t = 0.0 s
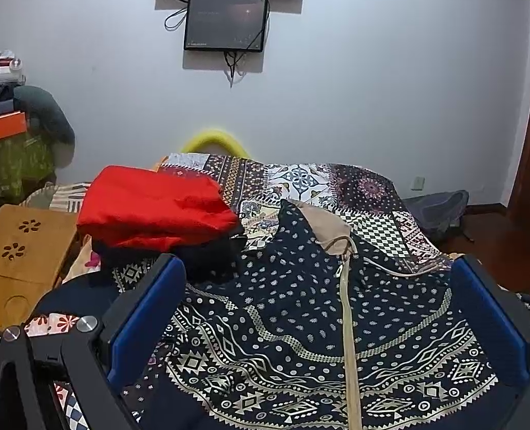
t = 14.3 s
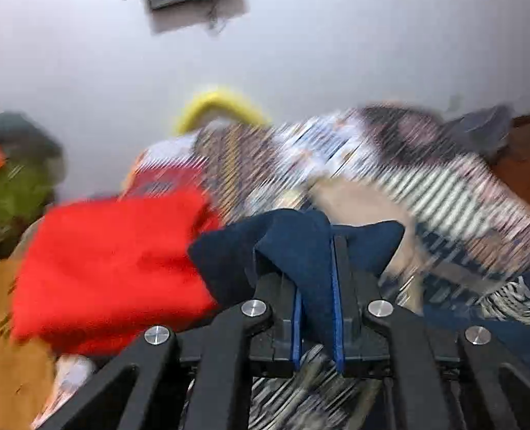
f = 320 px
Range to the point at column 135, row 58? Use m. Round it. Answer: 1.18
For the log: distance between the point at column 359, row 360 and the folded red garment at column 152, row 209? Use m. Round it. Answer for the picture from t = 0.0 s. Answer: 0.37
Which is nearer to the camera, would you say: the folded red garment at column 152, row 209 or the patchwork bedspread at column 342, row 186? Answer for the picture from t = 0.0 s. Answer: folded red garment
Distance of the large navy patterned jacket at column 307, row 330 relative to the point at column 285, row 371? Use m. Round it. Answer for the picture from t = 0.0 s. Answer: 0.09
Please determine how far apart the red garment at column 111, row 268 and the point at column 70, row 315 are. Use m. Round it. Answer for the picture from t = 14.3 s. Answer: 0.07
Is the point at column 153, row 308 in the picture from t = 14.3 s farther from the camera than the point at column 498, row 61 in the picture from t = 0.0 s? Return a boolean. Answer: False
